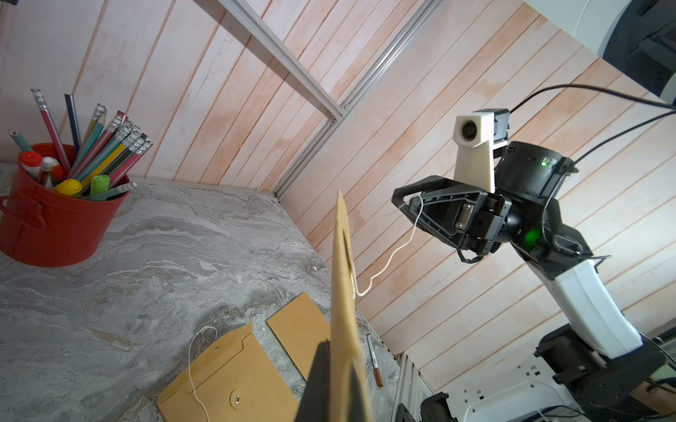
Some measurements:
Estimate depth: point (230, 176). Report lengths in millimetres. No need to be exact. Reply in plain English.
About 725 millimeters from the camera.
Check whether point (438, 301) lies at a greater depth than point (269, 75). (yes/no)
yes
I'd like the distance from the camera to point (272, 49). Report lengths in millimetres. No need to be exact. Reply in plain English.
It's about 486 millimeters away.
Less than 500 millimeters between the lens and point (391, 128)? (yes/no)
no
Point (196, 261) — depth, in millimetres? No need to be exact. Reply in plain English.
Estimated at 460 millimeters.
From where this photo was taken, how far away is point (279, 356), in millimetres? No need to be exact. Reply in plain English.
That's 449 millimeters.
